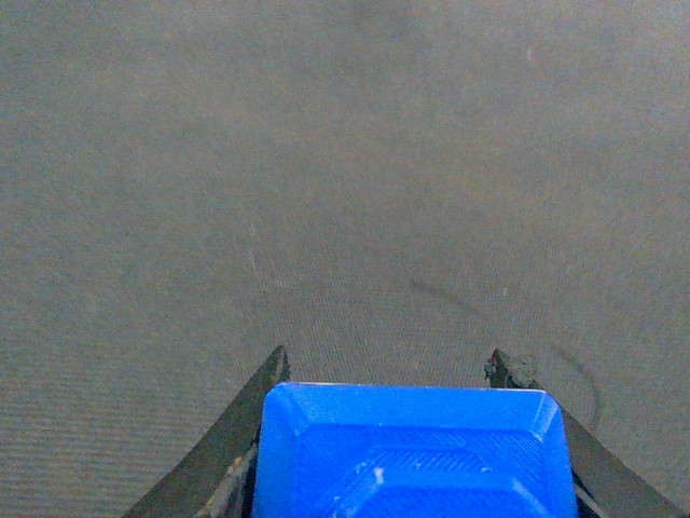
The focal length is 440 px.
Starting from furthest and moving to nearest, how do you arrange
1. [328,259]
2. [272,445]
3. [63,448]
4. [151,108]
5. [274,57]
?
[274,57], [151,108], [328,259], [63,448], [272,445]

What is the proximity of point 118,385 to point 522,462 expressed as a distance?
0.183m

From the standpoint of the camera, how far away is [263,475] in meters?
0.063

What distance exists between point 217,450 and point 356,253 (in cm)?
17.9

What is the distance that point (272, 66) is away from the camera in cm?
35.7

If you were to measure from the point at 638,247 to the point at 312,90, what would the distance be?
0.252 m

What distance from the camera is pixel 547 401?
0.230ft

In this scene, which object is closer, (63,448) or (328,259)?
(63,448)

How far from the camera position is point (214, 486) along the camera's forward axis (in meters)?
0.062

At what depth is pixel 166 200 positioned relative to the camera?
258 millimetres

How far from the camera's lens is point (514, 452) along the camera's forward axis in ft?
0.205

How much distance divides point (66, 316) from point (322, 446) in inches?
7.84

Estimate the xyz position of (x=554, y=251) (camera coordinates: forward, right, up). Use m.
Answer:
(0.254, 0.116, 0.011)

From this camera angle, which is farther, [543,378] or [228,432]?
[543,378]

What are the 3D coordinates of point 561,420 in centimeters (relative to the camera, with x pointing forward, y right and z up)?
(6.9, 3.2, -2.4)

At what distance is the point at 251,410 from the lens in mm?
77

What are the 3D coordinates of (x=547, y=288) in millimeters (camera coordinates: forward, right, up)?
(237, 104, -10)

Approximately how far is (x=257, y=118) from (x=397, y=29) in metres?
0.190

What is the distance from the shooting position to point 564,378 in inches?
8.10

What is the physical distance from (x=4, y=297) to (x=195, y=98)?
18.7cm

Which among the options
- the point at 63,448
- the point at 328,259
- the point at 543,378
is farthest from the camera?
the point at 328,259

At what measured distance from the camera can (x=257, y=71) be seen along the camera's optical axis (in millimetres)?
351

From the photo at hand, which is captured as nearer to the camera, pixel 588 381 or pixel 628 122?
pixel 588 381
